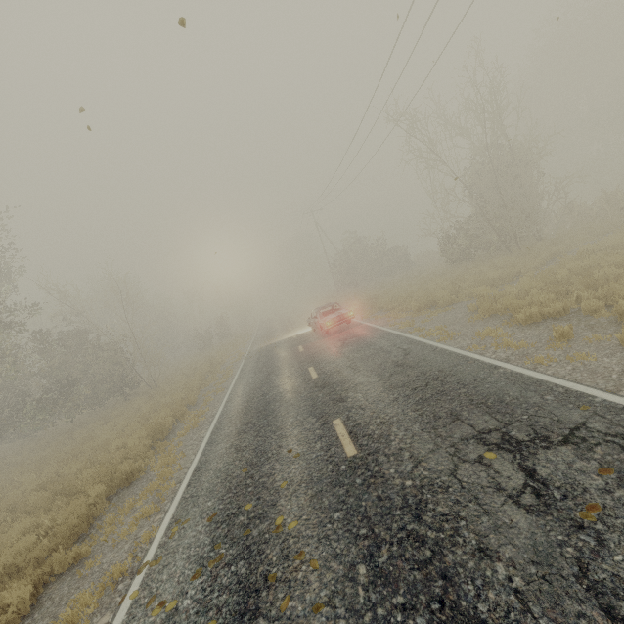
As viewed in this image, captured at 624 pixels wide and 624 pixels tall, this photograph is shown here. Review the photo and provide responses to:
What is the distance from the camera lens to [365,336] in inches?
521

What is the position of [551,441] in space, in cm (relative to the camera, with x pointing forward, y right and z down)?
(398, 304, 165)

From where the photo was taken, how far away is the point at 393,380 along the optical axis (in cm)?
762

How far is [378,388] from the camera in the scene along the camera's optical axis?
749 centimetres

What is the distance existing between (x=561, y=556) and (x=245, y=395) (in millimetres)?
10158

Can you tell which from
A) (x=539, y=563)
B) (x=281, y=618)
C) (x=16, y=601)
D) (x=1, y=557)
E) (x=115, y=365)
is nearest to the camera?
(x=539, y=563)

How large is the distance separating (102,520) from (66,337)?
774 inches

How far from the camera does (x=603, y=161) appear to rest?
31693mm

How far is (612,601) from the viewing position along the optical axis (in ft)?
7.48

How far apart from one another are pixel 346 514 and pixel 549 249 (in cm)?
1770

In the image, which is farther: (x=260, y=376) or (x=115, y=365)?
(x=115, y=365)

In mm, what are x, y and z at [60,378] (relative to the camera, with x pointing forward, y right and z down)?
(21155, -17022, 4541)

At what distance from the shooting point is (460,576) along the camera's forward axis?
2.83 metres

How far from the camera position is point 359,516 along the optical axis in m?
3.94

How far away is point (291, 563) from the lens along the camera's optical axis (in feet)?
12.1

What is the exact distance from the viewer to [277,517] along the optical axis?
4.53 m

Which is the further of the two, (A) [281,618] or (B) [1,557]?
(B) [1,557]

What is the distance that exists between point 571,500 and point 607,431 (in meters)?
1.29

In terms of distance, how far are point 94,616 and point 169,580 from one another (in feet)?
4.35

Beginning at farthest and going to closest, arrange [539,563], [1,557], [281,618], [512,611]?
[1,557] → [281,618] → [539,563] → [512,611]

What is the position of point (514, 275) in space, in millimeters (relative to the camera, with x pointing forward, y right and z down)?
(15016, 9738, -1751)

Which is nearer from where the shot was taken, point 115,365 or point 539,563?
point 539,563

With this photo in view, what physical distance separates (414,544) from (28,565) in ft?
24.8
